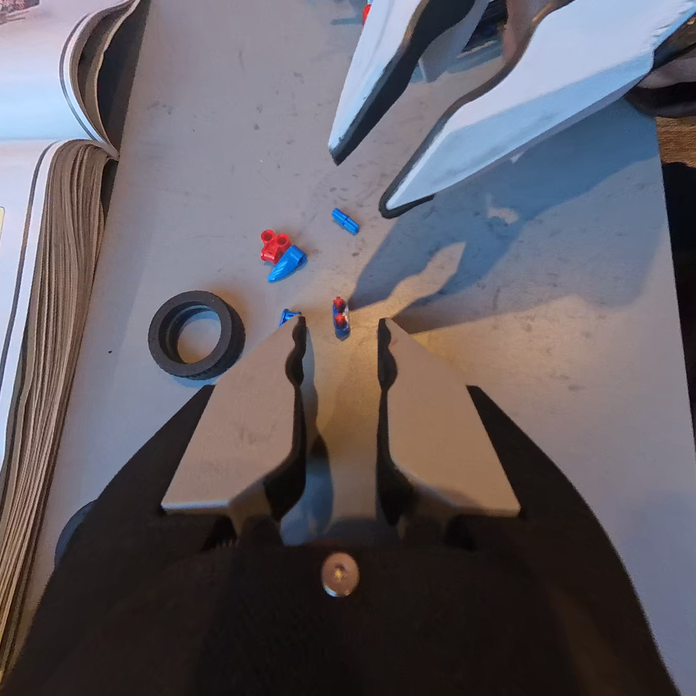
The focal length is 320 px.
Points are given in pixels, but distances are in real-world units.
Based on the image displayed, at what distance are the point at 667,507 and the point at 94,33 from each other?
1.240 feet

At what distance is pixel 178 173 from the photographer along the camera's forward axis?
0.188 metres

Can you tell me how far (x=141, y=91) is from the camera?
0.673ft

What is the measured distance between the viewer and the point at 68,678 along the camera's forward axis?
0.039 meters

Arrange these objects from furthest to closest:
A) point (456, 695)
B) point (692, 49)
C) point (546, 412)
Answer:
point (546, 412) > point (692, 49) > point (456, 695)

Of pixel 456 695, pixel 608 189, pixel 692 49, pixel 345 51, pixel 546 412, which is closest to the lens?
pixel 456 695

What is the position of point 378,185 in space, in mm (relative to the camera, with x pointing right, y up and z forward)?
(16, 87, 173)

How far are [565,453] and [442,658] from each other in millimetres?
122

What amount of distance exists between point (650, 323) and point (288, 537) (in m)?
0.185

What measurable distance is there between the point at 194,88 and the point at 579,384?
10.77 inches

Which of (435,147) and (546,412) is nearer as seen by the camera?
(435,147)

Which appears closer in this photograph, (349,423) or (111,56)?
(349,423)

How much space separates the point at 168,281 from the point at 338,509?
0.145 meters

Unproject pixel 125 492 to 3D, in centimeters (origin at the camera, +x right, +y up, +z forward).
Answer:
(-4.5, -3.0, 6.4)

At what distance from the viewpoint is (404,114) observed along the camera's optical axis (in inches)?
7.17

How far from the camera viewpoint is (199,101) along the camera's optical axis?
19.9cm

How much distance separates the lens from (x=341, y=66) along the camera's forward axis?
0.637 feet

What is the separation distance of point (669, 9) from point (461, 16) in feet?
0.149

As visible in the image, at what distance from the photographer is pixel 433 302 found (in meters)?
0.156

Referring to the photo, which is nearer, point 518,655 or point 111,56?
point 518,655

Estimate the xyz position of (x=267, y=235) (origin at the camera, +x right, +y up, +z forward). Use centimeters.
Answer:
(-4.2, 5.9, 16.7)

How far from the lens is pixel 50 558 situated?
144mm

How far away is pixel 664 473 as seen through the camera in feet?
0.427
